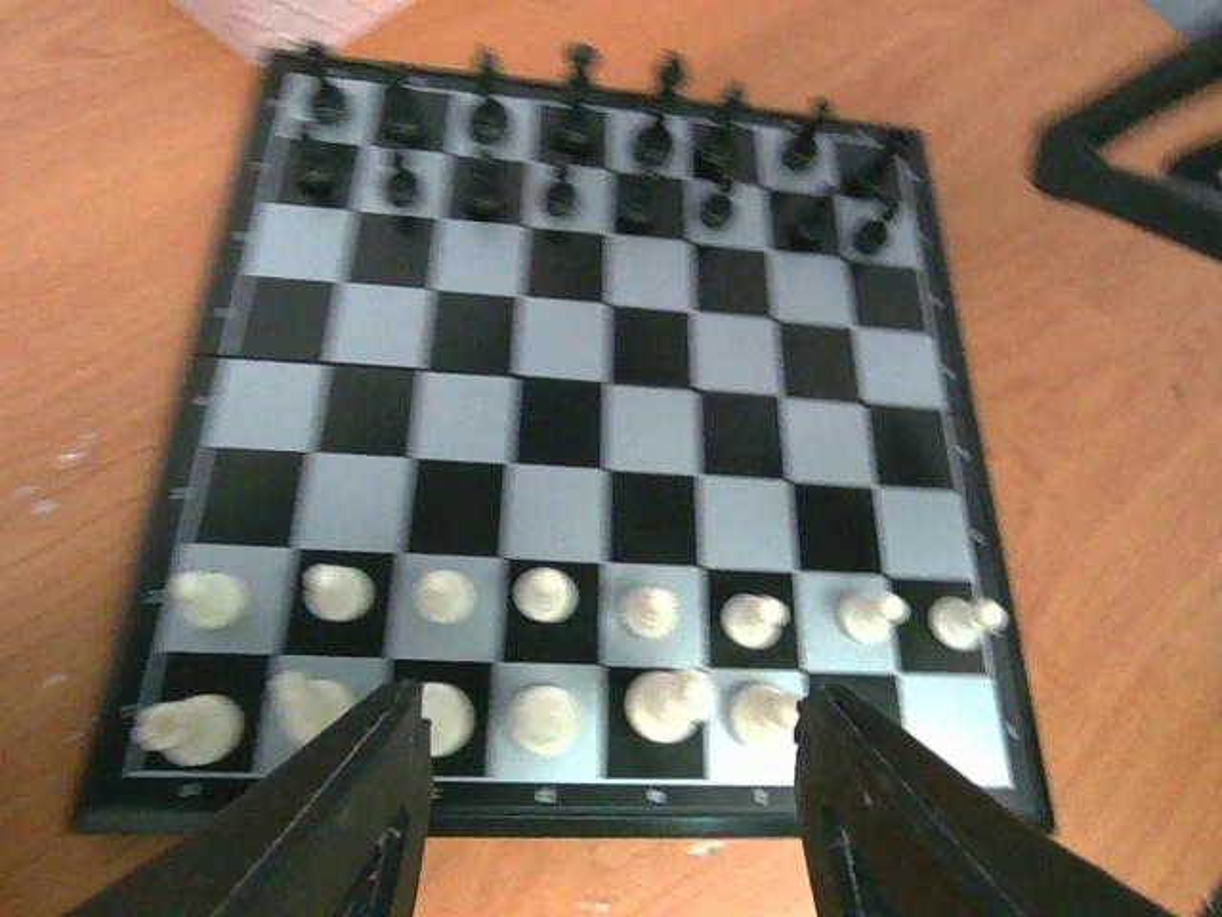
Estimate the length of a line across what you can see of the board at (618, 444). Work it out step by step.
True size ≈ 27.7 cm
Edges: (169, 442), (980, 446)
Apparent size = √((980 - 169)² + (446 - 442)²) = 811 px
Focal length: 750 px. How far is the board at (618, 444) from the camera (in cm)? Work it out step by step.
Distance = focal length × true size / apparent size = 750 × 27.7 / 811 = 25.6 cm
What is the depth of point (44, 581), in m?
0.228
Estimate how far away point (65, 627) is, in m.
0.224
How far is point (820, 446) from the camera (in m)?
0.262
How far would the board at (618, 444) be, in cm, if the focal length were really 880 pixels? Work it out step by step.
Distance = focal length × true size / apparent size = 880 × 27.7 / 811 = 30.1 cm
